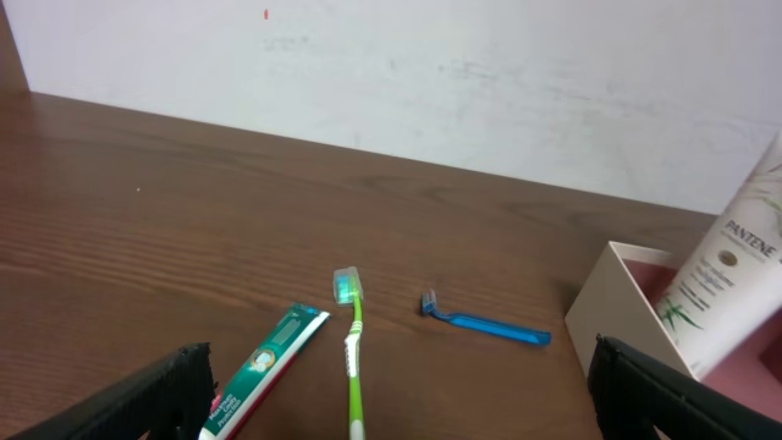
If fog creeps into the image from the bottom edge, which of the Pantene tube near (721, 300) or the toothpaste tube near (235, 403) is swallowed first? the toothpaste tube
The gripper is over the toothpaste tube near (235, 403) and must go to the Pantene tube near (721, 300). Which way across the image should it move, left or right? right
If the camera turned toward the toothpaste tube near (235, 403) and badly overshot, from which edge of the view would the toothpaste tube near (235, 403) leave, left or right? right
